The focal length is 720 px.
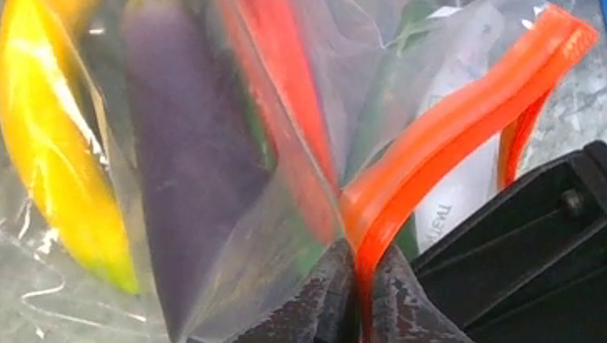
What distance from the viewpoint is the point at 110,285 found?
33.8 cm

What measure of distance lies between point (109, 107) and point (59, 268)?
7.6cm

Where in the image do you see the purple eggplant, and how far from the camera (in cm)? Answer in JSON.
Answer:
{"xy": [192, 155], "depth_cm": 32.2}

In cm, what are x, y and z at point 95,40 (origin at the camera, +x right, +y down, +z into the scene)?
(-8.8, -5.7, 32.4)

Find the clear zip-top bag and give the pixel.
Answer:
(242, 64)

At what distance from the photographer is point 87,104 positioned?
1.044ft

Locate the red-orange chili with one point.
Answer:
(264, 5)

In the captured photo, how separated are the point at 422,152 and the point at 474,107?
14mm

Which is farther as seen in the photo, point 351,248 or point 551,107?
point 551,107

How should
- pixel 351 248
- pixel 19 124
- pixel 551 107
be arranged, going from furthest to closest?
pixel 551 107, pixel 19 124, pixel 351 248

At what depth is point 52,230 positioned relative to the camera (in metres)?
0.336

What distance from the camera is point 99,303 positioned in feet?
1.105

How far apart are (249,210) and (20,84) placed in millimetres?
105

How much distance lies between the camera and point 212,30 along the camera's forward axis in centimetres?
34.7

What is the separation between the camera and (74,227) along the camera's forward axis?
31.2cm

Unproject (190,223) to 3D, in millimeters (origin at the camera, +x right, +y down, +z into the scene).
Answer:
(-47, 22, 317)

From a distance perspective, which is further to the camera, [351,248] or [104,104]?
[104,104]

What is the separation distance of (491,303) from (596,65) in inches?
12.15

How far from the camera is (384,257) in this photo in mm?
129

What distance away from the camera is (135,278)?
324mm
